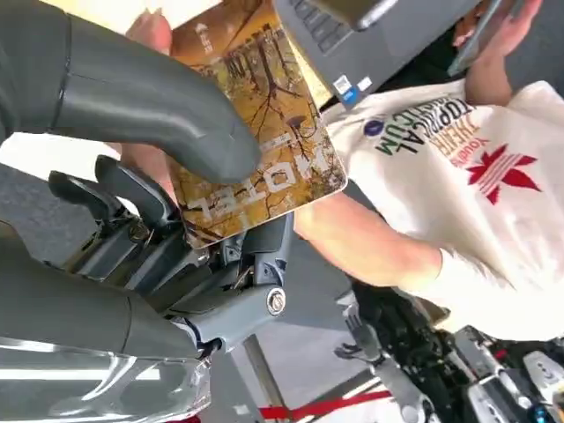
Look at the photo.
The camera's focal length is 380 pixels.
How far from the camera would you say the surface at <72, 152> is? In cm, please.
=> around 39.1 centimeters
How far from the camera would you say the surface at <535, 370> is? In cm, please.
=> around 331.2 centimeters
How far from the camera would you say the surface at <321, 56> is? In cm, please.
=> around 42.8 centimeters
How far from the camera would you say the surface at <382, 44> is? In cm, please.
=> around 45.6 centimeters
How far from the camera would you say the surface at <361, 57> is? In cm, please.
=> around 45.8 centimeters
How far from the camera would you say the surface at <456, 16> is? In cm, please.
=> around 48.1 centimeters
